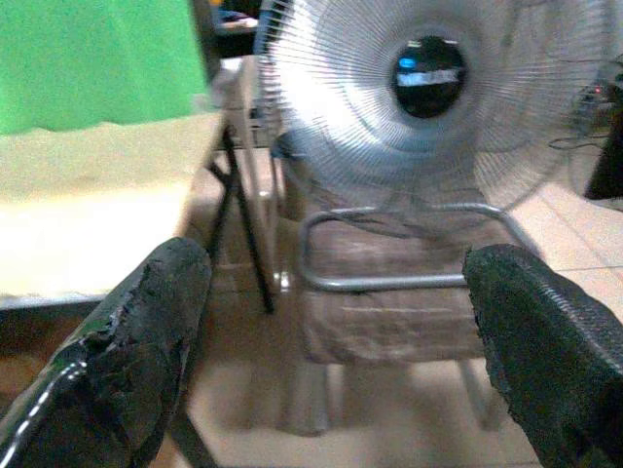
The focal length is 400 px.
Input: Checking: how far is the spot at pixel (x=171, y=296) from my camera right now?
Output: About 7.8 centimetres
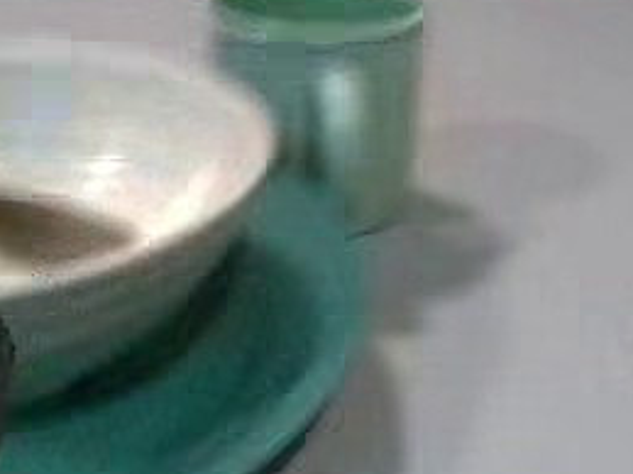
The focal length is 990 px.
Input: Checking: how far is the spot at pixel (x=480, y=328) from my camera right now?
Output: About 31.4 centimetres
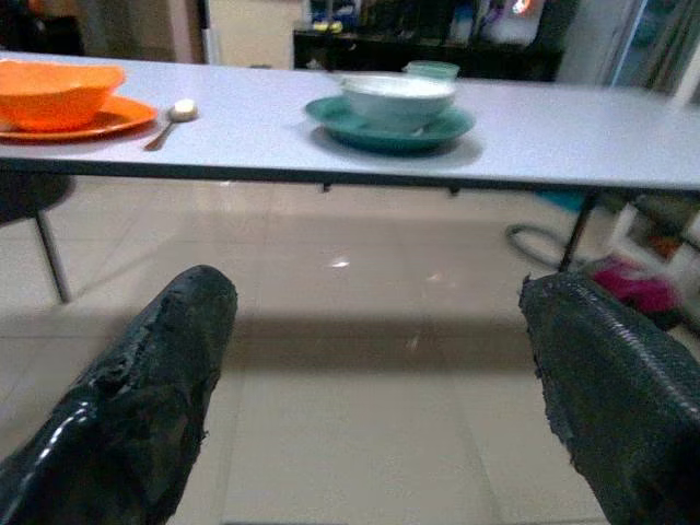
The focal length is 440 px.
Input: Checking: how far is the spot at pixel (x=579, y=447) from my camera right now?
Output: About 7.8 centimetres
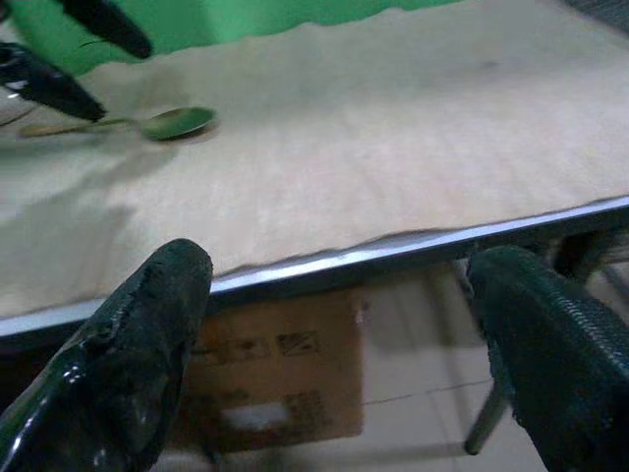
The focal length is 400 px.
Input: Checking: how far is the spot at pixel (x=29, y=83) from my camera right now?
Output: About 23.0 centimetres
